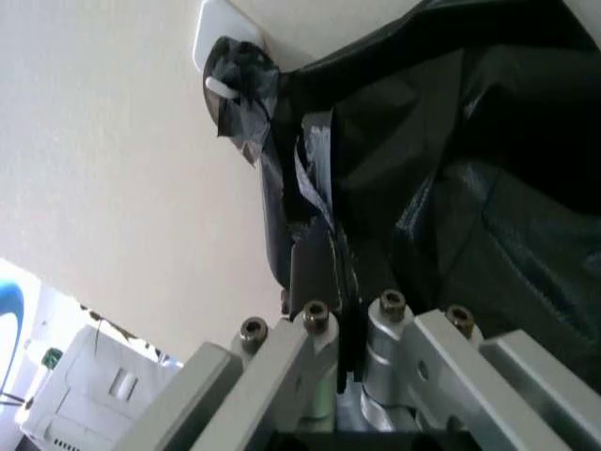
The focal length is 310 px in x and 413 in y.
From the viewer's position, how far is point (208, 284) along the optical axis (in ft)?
1.477

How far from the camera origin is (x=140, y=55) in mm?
266

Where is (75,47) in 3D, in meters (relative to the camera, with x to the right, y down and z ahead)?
(-0.205, -0.125, 0.281)

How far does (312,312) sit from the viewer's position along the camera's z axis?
93 mm

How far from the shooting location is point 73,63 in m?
0.291

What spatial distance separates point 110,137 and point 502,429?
382mm

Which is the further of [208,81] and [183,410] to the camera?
[208,81]

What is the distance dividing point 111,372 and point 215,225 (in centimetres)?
103.7

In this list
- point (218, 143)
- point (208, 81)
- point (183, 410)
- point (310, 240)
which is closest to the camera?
point (183, 410)

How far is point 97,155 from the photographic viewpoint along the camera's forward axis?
1.164 feet

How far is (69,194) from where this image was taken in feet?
1.365

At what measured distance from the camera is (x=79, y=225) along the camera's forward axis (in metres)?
0.454

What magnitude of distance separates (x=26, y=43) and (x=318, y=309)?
367 mm

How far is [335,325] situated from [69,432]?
1.289m

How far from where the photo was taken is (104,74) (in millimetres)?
288

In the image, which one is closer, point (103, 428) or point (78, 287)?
point (78, 287)

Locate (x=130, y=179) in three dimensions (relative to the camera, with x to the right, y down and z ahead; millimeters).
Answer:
(-200, -43, 363)

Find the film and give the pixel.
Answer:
(324,254)
